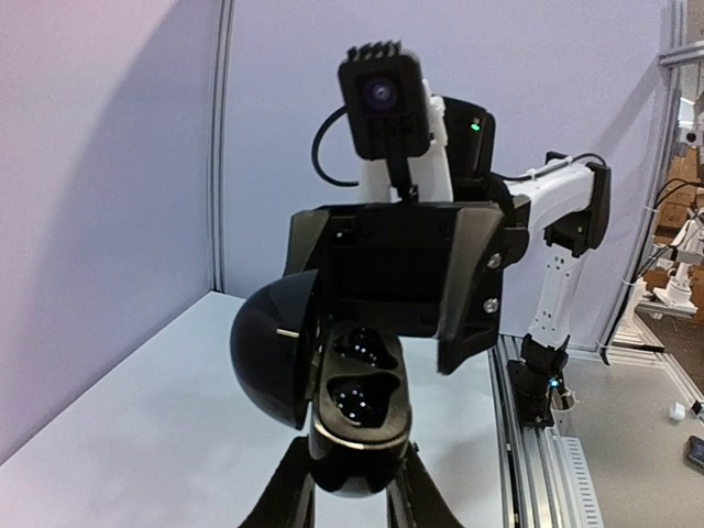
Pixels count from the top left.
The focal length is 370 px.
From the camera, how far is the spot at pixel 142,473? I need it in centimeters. Somewhere near 40.9 centimeters.
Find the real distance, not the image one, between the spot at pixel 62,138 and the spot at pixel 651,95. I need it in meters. I get 1.117 meters.
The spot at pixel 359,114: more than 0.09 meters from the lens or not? yes
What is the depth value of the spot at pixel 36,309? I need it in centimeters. The spot at pixel 36,309 sits about 42.5 centimeters away.
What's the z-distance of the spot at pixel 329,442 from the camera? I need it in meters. I'd estimate 0.062 meters.
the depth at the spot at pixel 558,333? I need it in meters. The camera is 0.545 meters from the spot at pixel 558,333.
